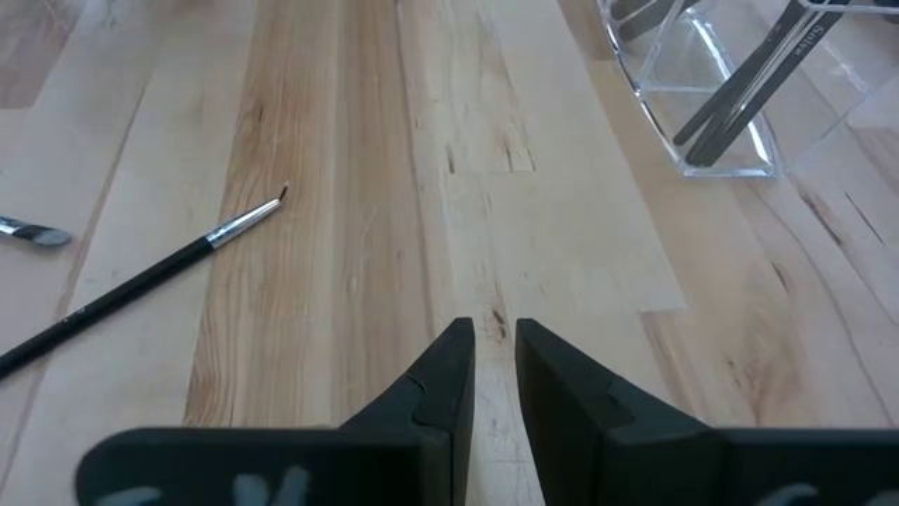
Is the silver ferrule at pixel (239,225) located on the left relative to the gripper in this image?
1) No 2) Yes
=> 2
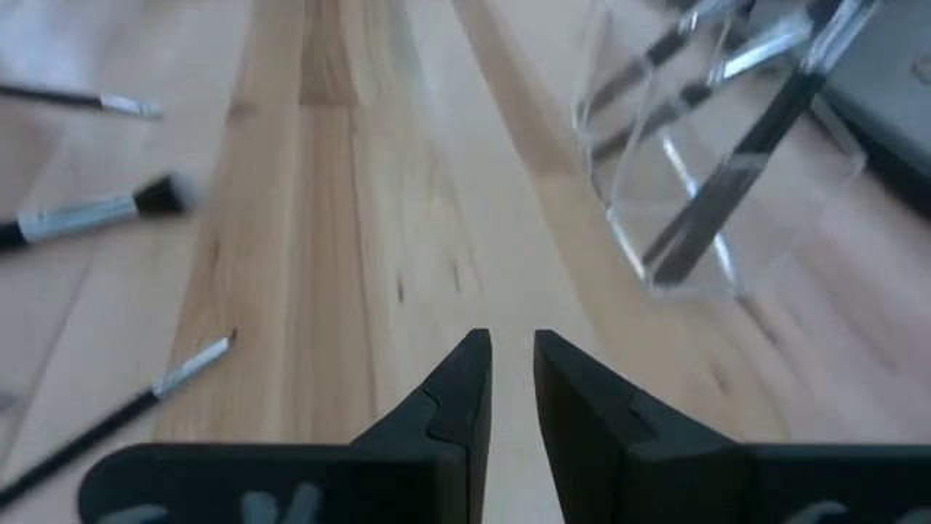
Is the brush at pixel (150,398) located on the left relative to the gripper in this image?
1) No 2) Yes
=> 2
